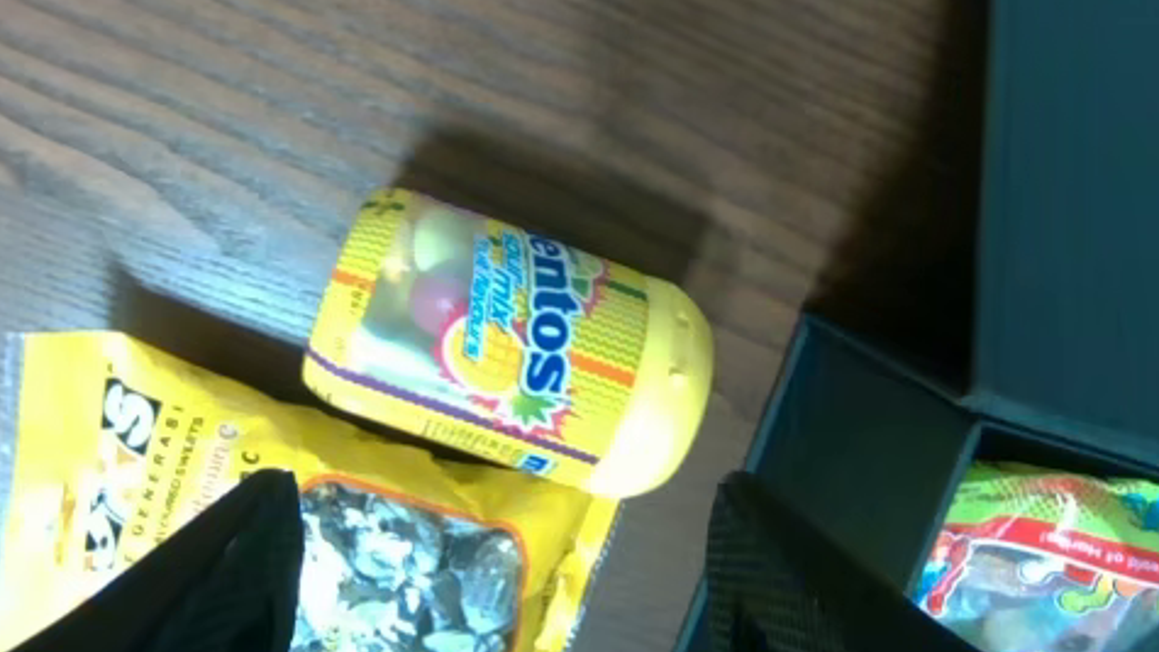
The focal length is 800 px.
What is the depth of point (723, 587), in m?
0.09
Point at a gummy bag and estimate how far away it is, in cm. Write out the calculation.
Pixel: (452, 548)
Opposite edges: (10, 492), (614, 516)
Size in pixels = sqrt((614 - 10)^2 + (516 - 492)^2) = 604 px
Real size ≈ 16.6 cm
Distance from the camera = focal length * real size / size in pixels = 800 * 16.6 / 604 = 22.0 cm
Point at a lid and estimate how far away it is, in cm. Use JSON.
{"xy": [1123, 313], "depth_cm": 16.7}
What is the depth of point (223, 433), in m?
0.21
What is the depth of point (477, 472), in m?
0.23
